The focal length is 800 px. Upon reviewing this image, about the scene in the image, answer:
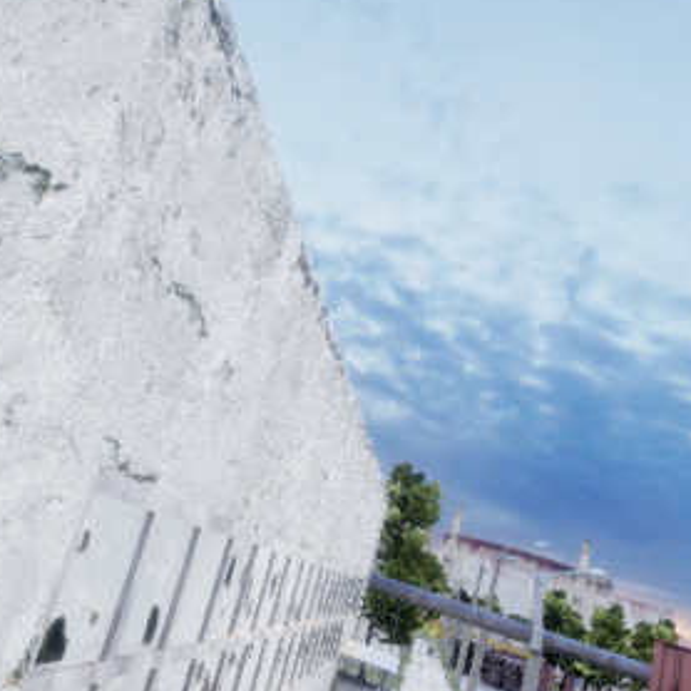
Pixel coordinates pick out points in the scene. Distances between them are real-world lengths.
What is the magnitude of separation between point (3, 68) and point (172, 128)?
3.15 feet

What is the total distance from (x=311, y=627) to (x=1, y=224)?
556 inches

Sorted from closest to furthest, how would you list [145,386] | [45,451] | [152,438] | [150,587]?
[45,451]
[145,386]
[152,438]
[150,587]

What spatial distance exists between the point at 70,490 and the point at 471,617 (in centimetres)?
2635

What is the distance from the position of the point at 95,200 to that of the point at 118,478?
194cm

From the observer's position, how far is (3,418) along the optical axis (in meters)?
3.31

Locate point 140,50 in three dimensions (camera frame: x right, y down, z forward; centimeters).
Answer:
(-103, -148, 378)

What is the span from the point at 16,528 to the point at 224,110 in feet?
9.47

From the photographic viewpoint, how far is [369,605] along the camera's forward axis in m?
32.2

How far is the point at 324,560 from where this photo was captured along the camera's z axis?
15.7 meters

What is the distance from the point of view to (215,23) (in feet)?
14.9

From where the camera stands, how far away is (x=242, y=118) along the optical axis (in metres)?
5.38

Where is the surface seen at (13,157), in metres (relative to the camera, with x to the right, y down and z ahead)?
(-1.65, -0.93, 3.67)

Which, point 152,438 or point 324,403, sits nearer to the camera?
point 152,438

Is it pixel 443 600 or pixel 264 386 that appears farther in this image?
pixel 443 600

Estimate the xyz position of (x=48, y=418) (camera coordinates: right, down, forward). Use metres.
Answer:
(-1.46, 0.35, 3.70)

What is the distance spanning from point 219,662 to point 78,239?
6828 millimetres

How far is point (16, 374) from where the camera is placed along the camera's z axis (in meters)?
3.34

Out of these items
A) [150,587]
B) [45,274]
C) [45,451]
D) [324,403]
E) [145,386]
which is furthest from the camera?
[150,587]

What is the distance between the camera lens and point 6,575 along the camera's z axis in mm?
3659

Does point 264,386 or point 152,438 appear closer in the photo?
point 152,438

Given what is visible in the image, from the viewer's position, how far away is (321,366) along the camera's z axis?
10519 mm

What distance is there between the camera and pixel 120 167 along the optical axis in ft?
12.5
